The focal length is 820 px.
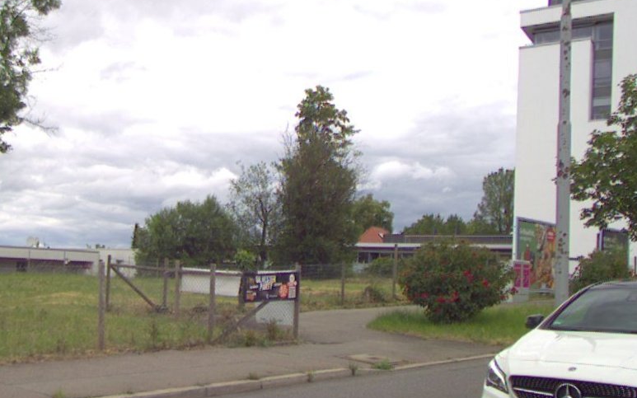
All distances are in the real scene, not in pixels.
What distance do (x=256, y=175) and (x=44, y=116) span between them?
97.8ft

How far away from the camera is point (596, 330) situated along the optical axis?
292 inches

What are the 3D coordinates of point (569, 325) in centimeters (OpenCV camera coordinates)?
(214, 110, 782)

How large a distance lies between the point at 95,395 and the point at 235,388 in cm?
203

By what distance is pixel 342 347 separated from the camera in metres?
14.2

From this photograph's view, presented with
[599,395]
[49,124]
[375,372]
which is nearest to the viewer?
[599,395]

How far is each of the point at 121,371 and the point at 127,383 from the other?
92cm

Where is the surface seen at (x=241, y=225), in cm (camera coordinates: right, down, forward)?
(-572, 183, 6072)

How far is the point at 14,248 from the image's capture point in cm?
5860

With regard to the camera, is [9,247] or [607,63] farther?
[607,63]

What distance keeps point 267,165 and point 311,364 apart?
5010 cm

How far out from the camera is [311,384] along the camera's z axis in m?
10.4

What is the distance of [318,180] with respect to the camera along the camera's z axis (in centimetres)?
6050

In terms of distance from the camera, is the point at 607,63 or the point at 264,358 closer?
the point at 264,358

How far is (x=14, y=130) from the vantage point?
33.2 metres

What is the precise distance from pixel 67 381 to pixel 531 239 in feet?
93.1

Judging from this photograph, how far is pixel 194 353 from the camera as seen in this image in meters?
12.0

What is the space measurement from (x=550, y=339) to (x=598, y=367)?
2.67 feet

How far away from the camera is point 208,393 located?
30.5 ft

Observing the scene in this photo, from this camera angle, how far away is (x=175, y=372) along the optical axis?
32.6 ft

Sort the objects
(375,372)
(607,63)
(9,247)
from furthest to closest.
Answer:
(607,63) → (9,247) → (375,372)

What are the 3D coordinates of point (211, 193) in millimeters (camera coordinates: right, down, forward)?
(-7493, -408, 57671)

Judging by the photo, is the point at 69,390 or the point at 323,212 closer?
the point at 69,390
